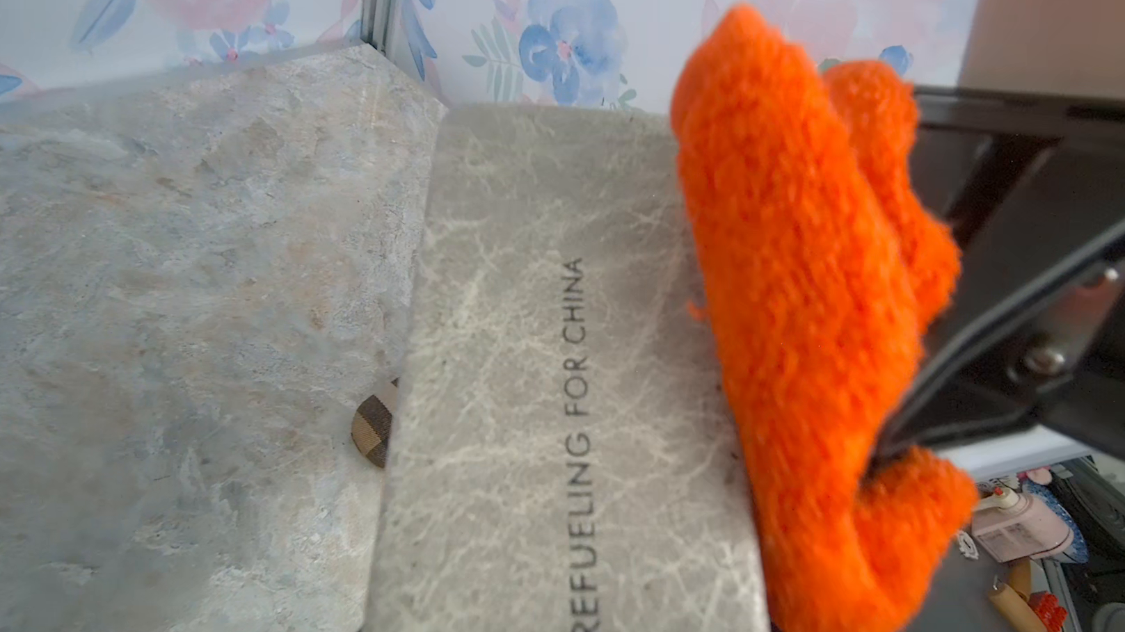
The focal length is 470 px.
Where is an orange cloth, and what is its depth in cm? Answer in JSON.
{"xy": [828, 261], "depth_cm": 6.5}
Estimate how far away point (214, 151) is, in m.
0.462
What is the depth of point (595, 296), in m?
0.094
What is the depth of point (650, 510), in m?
0.076
